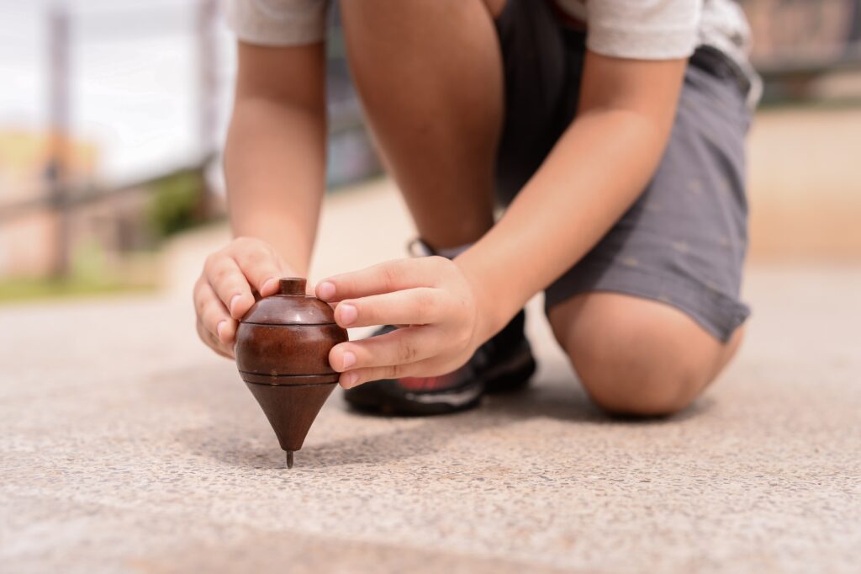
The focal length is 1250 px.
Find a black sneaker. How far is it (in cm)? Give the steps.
Pixel: (456, 385)
Opposite edges: (352, 406), (531, 354)
Apparent span = √((531 - 352)² + (406 - 354)²) = 186 px
True span ≈ 14.0 cm
Depth = focal length × true span / apparent span = 1250 × 14.0 / 186 = 94.1 cm
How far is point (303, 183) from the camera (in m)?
0.915
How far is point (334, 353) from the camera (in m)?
0.714
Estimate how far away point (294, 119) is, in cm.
93.6
